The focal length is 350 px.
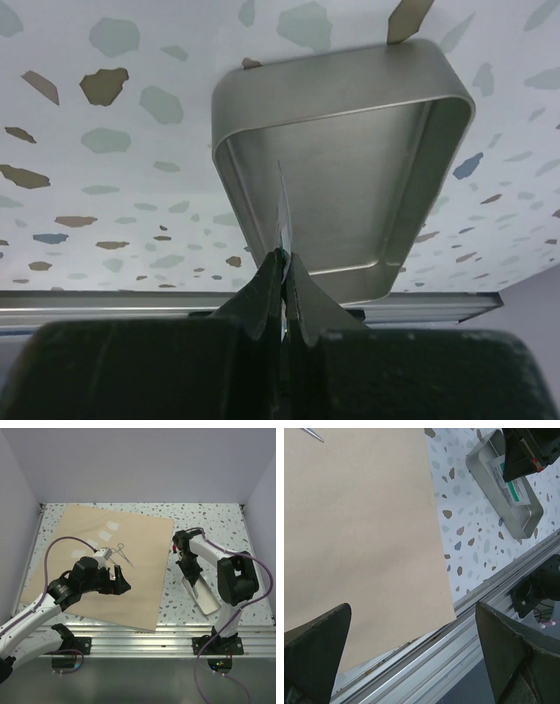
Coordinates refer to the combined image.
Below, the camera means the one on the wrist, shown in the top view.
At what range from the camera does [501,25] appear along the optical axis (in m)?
0.116

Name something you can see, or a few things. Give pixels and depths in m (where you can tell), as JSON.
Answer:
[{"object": "green label", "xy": [282, 201]}, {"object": "metal tray", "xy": [341, 84], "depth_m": 0.109}]

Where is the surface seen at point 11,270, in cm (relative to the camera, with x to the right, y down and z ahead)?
(-18.1, 3.6, 22.3)

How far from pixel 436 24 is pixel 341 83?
39 mm

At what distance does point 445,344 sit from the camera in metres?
0.032

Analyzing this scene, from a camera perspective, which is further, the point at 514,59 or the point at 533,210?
the point at 533,210

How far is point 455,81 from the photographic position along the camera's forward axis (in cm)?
10.6

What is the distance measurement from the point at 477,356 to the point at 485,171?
0.622 ft

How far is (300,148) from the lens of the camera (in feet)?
0.511

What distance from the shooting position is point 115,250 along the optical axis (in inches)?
8.60

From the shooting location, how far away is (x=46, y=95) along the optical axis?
0.391ft

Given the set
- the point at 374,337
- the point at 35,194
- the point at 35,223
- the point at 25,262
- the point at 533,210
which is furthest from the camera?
the point at 533,210

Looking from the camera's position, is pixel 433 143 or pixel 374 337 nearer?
pixel 374 337

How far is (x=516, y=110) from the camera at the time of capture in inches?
6.02

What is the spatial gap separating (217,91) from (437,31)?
79 mm

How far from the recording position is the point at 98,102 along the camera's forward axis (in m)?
0.124

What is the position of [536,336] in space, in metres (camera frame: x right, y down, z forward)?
(0.299, 0.145, 0.407)

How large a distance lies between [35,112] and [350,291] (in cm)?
22.8
